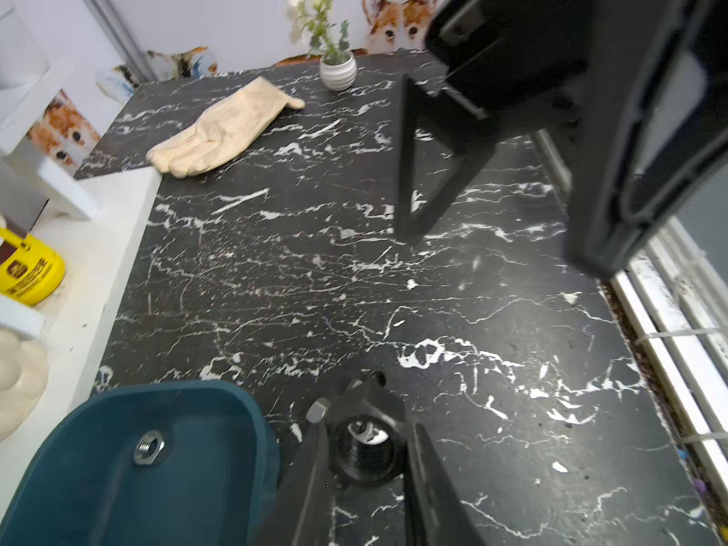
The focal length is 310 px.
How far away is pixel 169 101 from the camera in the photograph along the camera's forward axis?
598 millimetres

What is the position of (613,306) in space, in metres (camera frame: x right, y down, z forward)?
(0.246, 0.030, 0.297)

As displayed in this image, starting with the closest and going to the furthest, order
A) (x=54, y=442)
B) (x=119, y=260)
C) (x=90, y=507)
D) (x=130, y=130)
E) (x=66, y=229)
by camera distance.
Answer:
(x=54, y=442) < (x=90, y=507) < (x=119, y=260) < (x=66, y=229) < (x=130, y=130)

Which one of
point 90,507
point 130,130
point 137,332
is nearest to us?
point 90,507

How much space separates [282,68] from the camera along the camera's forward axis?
0.59 metres

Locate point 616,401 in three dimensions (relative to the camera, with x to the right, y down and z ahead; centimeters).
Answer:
(20.5, 9.7, 24.6)

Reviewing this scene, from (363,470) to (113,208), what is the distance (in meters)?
0.50

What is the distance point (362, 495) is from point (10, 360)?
357 millimetres

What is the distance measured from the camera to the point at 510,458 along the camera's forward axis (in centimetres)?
23.5

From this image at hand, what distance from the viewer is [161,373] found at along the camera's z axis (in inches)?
11.91

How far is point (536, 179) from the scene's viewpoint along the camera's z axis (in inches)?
14.72

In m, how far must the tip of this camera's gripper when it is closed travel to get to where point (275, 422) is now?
0.20

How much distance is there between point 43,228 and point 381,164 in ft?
1.50

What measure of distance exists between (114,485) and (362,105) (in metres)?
0.52

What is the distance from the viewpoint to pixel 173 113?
1.871ft

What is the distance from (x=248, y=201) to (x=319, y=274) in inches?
6.12

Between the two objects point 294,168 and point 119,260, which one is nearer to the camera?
point 119,260

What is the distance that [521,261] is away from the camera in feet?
1.05

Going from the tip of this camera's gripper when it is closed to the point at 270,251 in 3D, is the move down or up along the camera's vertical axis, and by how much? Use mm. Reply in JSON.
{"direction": "up", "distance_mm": 72}

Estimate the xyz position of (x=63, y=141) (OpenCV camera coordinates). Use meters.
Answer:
(-0.505, -0.209, 0.520)

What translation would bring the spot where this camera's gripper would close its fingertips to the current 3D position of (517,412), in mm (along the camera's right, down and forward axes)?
(123, 58, 153)

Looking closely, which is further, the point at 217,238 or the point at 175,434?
the point at 217,238

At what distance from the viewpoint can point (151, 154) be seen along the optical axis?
1.538ft

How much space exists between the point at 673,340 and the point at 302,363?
330 millimetres

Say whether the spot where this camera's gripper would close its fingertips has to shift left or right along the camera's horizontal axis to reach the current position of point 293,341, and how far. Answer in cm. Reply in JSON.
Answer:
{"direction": "left", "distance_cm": 7.1}

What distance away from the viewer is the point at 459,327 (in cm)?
29.1

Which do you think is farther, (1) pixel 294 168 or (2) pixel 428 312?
(1) pixel 294 168
